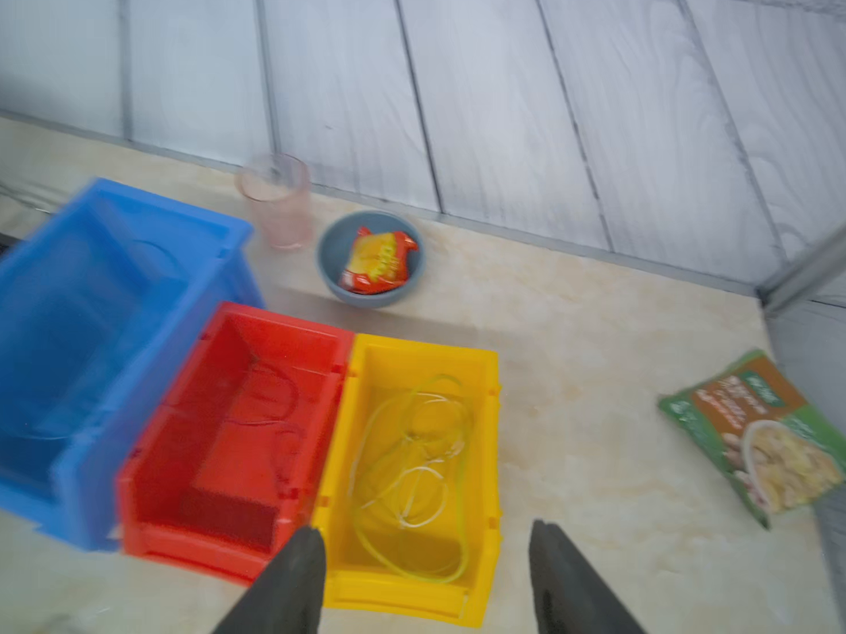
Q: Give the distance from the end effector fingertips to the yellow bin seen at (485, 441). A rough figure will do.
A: 0.19 m
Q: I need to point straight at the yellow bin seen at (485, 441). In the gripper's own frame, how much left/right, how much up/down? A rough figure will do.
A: right 0.04 m, down 0.12 m
